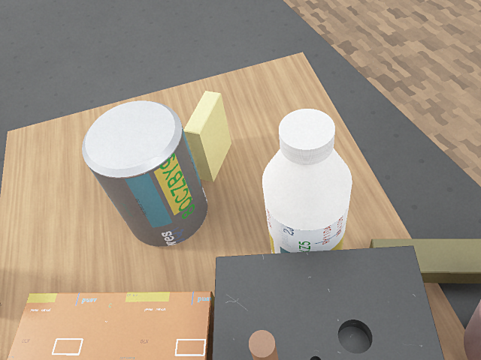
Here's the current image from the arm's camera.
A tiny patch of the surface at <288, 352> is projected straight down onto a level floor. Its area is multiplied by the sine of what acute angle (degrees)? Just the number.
90
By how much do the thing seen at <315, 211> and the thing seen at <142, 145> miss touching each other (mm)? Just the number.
66
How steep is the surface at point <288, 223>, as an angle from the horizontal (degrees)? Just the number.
90
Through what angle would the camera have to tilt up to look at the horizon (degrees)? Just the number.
53
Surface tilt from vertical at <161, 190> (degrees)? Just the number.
0
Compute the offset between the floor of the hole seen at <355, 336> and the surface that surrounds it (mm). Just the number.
13
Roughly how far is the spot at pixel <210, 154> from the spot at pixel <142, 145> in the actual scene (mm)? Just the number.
97
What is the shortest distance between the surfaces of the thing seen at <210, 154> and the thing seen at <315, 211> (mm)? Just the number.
87
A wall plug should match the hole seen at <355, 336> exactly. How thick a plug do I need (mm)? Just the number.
19
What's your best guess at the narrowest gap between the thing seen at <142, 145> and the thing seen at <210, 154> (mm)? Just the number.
8
